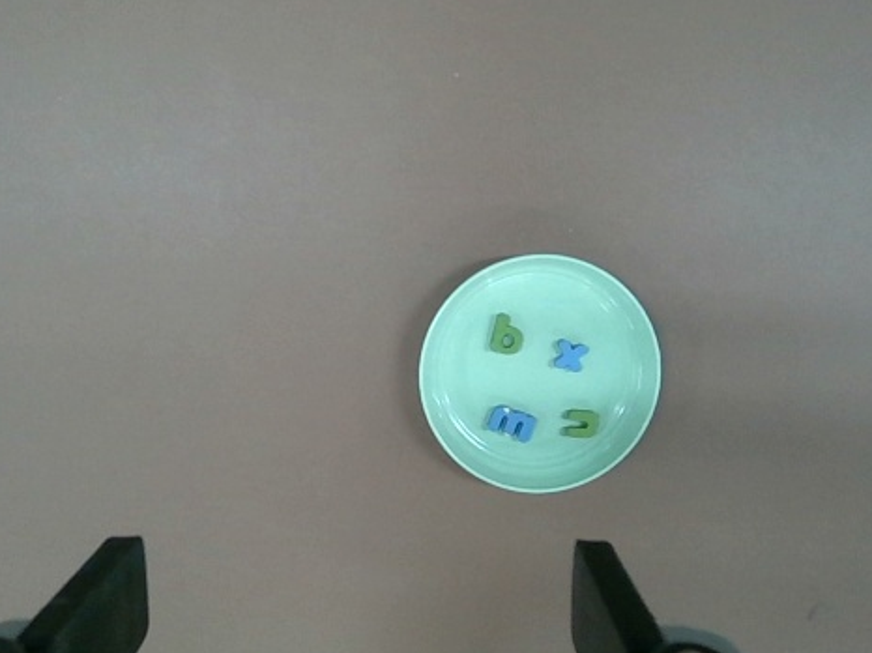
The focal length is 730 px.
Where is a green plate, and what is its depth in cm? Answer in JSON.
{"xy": [537, 412], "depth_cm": 62.2}
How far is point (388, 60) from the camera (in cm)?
59.7
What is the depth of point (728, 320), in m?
0.622
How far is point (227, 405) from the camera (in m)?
0.627
